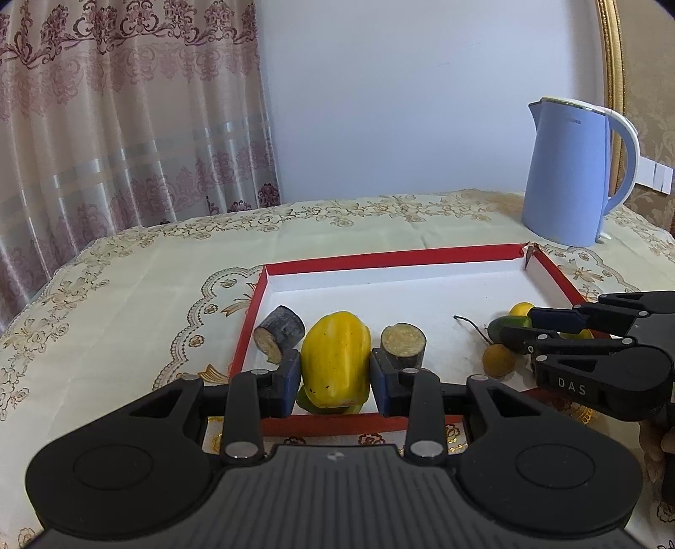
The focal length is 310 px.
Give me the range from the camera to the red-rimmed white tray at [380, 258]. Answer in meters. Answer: 0.339
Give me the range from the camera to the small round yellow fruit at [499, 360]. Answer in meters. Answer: 0.217
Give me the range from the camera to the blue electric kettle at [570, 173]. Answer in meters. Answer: 0.362
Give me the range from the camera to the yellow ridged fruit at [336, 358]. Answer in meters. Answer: 0.140
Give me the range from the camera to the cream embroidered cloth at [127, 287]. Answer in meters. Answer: 0.391
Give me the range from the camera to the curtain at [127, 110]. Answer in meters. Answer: 0.666
